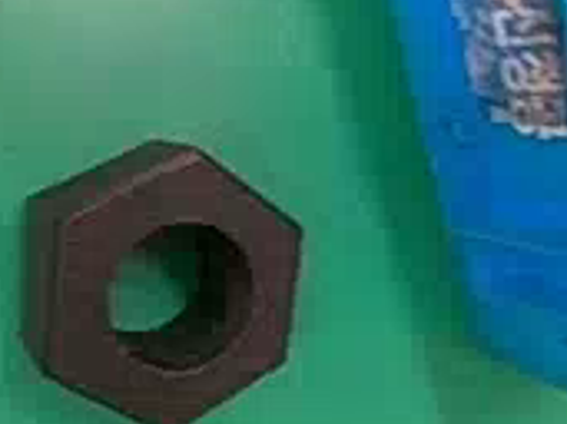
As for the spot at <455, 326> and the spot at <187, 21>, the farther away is the spot at <455, 326>.
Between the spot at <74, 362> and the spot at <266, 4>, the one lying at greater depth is the spot at <266, 4>.
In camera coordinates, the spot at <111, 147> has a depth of 0.27 metres.
